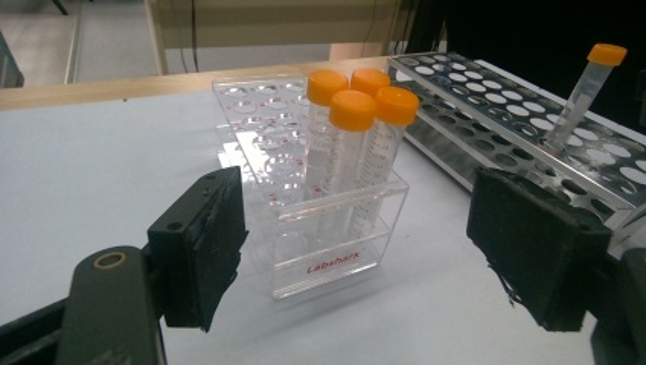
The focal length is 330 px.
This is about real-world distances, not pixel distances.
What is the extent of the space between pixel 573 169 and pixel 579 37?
3.523ft

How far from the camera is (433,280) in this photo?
22.4 centimetres

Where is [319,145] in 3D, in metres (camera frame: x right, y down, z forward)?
(-0.001, -0.020, 0.180)

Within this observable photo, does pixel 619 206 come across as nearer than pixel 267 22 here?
Yes

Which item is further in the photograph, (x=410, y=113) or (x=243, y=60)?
(x=243, y=60)

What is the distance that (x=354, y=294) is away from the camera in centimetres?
20.9

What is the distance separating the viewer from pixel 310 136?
180 millimetres

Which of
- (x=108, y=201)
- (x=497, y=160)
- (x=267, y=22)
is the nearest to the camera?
(x=108, y=201)

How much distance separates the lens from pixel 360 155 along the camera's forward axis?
171 millimetres

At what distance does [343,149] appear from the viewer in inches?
6.24

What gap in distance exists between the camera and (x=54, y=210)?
0.230m

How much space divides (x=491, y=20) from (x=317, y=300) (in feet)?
4.608

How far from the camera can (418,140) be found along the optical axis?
0.337 meters

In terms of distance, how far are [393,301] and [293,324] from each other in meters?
0.065

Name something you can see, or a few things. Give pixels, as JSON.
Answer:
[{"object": "clear acrylic rack", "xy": [305, 198]}]

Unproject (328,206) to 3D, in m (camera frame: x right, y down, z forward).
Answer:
(0.003, 0.012, 0.166)

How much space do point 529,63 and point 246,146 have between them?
1.280m

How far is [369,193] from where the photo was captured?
176 mm
